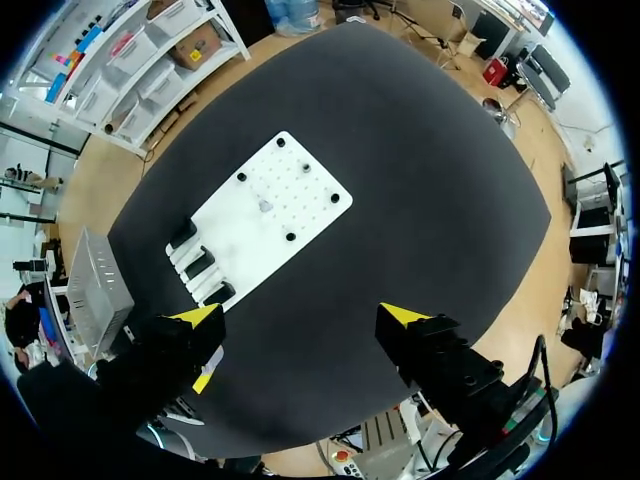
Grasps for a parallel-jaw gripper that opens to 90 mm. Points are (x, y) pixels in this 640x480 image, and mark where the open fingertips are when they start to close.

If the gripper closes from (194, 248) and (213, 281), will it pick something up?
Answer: Yes

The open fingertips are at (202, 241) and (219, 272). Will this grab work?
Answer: Yes

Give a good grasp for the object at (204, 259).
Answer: [[198, 252], [212, 274]]

